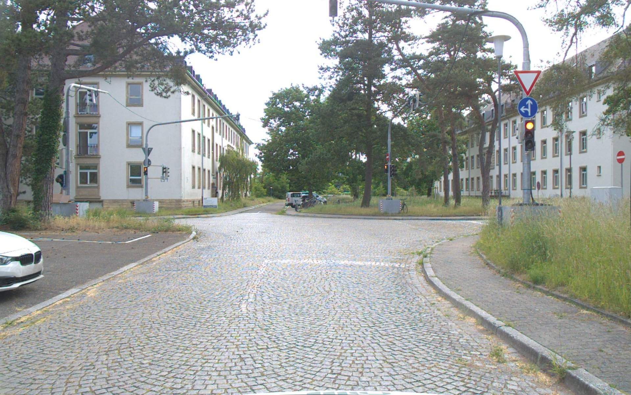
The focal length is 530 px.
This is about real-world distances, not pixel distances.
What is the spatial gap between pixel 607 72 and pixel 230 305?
48.0 ft

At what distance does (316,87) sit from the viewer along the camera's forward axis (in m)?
45.3

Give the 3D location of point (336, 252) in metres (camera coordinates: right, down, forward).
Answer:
(0.41, 1.49, 14.19)

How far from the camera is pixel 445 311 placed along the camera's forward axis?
7327 mm

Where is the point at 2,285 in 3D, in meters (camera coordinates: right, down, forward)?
(-4.60, 1.25, 7.67)

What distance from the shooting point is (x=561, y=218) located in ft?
29.9

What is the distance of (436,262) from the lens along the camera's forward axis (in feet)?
39.0

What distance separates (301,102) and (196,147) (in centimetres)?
1277

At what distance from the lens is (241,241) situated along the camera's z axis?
1790 centimetres

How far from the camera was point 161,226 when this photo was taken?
20.6m

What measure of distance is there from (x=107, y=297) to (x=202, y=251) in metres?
6.46

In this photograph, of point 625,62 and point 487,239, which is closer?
point 487,239

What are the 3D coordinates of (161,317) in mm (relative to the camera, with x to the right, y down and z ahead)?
(-2033, 1498, 6780)

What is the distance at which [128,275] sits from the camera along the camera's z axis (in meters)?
11.1

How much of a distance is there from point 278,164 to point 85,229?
36846mm

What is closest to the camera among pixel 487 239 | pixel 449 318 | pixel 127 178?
pixel 449 318

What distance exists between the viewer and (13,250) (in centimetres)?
798

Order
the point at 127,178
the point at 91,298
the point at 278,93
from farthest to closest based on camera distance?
the point at 278,93
the point at 127,178
the point at 91,298

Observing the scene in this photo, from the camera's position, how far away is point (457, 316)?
277 inches

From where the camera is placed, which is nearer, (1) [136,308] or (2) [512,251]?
(1) [136,308]

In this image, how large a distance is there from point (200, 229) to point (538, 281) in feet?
60.4

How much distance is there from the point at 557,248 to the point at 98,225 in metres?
17.2

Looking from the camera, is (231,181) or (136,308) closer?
(136,308)
